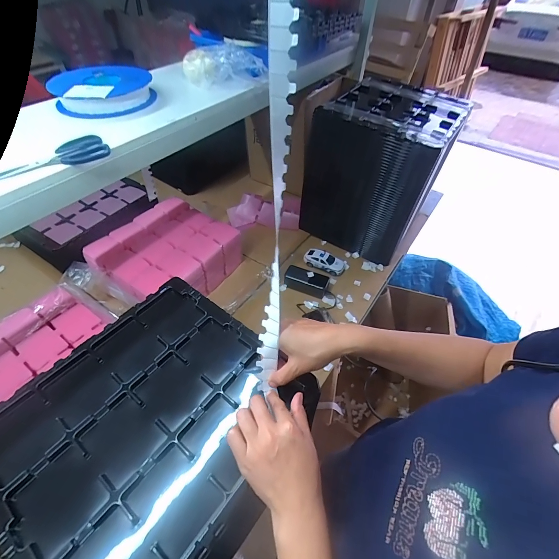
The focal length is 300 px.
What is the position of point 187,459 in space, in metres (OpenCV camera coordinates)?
(-0.118, 0.230, 0.388)

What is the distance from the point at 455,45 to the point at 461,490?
7.186 feet

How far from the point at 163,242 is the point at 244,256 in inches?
10.02

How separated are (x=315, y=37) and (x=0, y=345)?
1030 millimetres

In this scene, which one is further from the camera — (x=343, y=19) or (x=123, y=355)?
(x=343, y=19)

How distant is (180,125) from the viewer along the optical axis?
0.595m

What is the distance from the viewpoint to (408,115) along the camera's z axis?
0.776 meters

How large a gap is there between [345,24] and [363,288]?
2.367 ft

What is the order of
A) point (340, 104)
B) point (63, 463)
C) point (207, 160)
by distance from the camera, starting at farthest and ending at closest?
point (207, 160) → point (340, 104) → point (63, 463)

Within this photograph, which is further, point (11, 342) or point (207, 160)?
point (207, 160)

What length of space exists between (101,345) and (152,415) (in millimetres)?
141

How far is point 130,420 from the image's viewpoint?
42.6 centimetres

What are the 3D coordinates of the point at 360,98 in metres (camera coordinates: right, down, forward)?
(0.229, -0.508, 0.853)

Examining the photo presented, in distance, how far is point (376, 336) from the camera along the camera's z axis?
394 millimetres

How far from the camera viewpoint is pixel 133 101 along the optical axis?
0.618 m

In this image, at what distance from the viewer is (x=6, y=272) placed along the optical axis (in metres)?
0.881

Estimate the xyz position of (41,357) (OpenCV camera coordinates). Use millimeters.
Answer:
(-504, 165, 642)

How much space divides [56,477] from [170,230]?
0.614 meters

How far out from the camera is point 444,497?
0.231 m

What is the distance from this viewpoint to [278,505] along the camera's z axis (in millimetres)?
319

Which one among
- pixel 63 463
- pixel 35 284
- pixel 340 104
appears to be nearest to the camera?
pixel 63 463

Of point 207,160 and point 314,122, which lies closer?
point 314,122

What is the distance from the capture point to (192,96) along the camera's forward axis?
743mm
